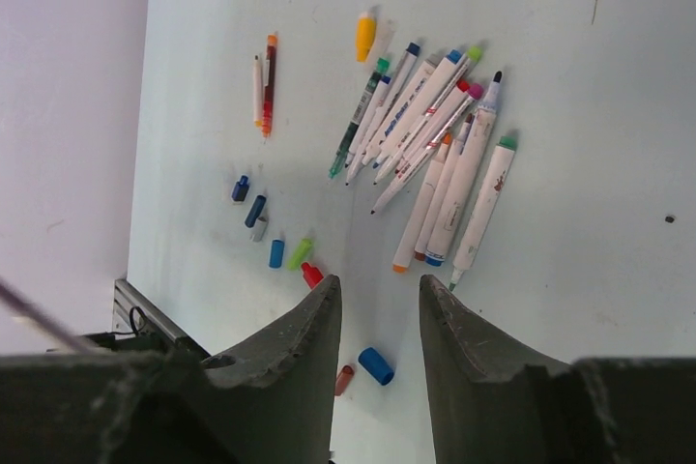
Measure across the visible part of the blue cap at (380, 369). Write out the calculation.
Real span ≈ 3.4 cm
Endpoints: (362, 351), (391, 380)
Span in the image = √((391 − 362)² + (380 − 351)²) = 41 px
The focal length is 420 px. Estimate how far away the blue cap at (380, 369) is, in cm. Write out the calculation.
Distance = focal length × real span ÷ span in the image = 420 × 3.4 ÷ 41 = 34.8 cm
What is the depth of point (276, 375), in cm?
6.7
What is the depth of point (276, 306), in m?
0.47
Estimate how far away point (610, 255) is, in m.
0.23
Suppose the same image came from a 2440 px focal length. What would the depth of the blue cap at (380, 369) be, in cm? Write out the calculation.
Distance = focal length × real span ÷ span in the image = 2440 × 3.4 ÷ 41 = 202.3 cm
